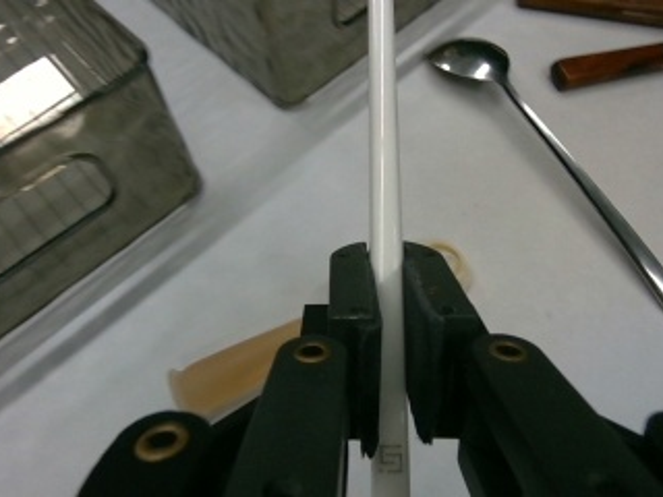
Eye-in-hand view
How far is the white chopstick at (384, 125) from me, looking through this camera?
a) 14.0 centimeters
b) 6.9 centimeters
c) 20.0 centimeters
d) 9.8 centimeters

a

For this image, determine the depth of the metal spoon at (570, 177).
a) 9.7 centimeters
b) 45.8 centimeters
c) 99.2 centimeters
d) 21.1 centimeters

d

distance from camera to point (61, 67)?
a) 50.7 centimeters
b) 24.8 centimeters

b

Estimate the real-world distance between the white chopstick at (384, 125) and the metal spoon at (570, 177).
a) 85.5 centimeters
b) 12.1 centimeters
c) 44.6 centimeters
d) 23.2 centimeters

b

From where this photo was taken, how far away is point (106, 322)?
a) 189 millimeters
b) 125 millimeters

a

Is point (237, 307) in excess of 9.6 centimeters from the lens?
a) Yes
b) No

a

